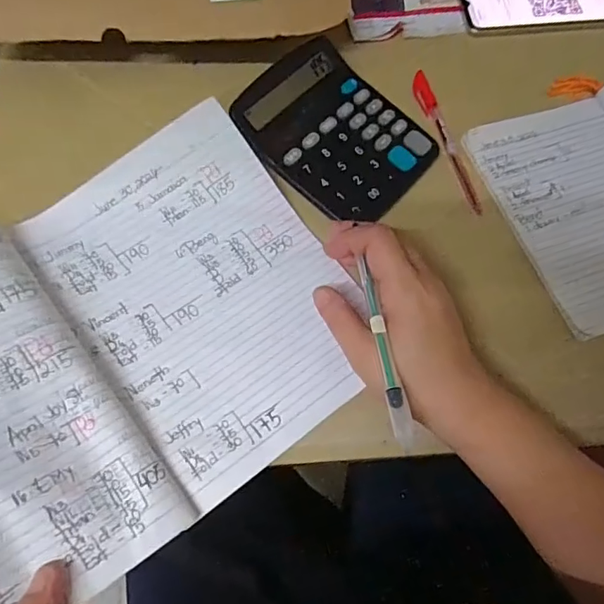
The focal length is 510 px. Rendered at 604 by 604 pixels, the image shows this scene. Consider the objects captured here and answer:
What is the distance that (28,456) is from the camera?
302 millimetres

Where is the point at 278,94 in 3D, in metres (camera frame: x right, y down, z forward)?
(-0.019, -0.167, 0.412)

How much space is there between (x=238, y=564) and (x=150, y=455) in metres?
0.184

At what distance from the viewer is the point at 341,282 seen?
37.9 centimetres

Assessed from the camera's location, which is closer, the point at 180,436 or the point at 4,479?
the point at 4,479

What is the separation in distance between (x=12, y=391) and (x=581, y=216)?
0.422 metres

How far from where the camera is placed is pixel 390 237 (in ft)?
1.025

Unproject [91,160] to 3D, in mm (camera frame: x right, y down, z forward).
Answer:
(-180, -122, 446)

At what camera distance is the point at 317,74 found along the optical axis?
42.5 cm

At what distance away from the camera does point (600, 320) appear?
0.365 m

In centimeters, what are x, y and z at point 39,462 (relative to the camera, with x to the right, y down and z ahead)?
(-15.0, 9.2, 30.3)

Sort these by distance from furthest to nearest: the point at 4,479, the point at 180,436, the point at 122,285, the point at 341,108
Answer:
the point at 341,108
the point at 122,285
the point at 180,436
the point at 4,479

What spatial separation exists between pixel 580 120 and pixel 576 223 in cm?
10.4

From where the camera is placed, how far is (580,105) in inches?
17.21

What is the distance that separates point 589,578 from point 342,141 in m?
0.345

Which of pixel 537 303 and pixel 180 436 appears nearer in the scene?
pixel 180 436

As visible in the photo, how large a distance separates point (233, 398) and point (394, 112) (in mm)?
262

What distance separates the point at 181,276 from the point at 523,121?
315mm

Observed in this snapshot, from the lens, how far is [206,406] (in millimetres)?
350

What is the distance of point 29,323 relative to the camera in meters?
0.331

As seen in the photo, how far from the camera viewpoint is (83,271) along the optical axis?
37.9 centimetres

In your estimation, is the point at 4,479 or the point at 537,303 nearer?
the point at 4,479

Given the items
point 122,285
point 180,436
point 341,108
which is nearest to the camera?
point 180,436
